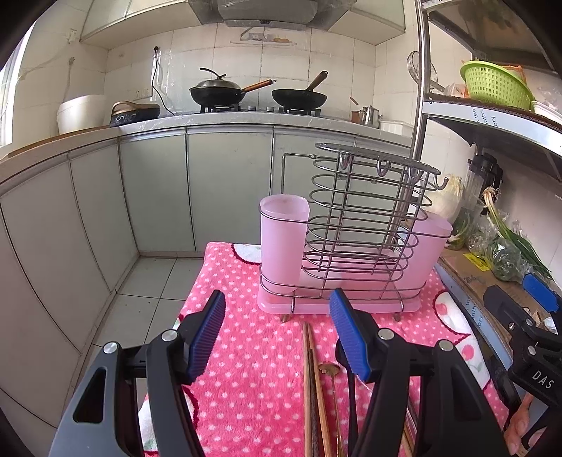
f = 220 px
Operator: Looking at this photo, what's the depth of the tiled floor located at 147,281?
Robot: Depth: 38.2 inches.
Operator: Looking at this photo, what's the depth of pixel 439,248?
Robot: Depth: 9.7 inches.
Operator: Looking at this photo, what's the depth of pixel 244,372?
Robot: Depth: 8.8 inches.
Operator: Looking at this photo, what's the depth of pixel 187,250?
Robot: Depth: 44.4 inches.
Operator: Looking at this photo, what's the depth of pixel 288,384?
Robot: Depth: 8.5 inches.
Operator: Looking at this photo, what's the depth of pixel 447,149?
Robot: Depth: 27.9 inches.
